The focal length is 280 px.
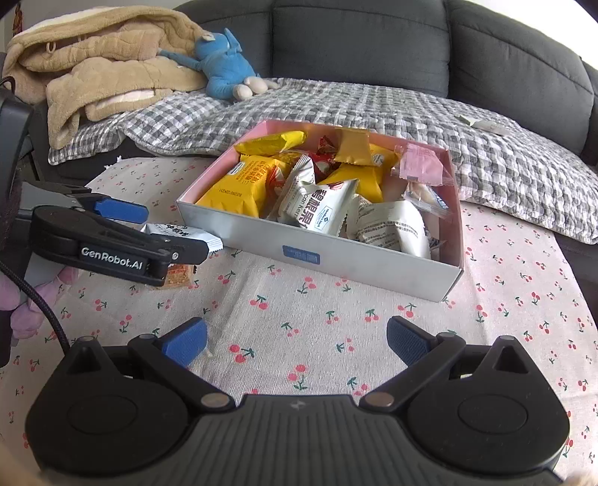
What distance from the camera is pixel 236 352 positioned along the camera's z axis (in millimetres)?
180

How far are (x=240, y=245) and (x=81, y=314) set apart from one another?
6.89 inches

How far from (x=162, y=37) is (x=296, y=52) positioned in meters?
0.51

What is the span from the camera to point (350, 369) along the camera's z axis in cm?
17.2

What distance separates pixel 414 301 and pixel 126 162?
0.54m

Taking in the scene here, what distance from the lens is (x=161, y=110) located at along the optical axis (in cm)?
48.7

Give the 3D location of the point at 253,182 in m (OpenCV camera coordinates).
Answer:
(-0.041, -0.068, 0.257)

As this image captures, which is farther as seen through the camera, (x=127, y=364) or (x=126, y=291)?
(x=126, y=291)

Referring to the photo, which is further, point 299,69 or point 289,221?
point 299,69

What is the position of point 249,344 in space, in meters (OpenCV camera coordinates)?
(-0.033, 0.063, 0.186)

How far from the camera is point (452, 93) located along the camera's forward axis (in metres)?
0.67

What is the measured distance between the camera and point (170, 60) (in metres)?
0.66

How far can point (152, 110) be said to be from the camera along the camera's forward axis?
0.48 metres

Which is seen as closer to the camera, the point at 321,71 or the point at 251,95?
the point at 251,95

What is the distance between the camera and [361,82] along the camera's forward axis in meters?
0.69

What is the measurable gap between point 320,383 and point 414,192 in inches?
7.30

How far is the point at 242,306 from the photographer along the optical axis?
210 millimetres

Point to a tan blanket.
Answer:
[93,60]
